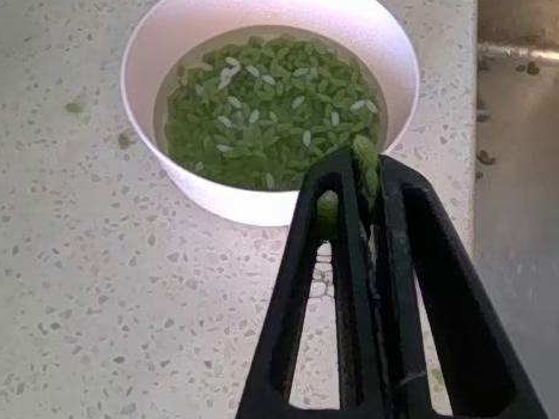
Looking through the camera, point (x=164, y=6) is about 12.2 inches away.
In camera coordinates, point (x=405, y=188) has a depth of 4.6 inches.
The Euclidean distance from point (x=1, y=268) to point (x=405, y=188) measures 10.1 inches.
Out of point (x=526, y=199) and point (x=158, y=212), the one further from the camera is point (x=526, y=199).
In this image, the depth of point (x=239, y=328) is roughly 12.5 inches.
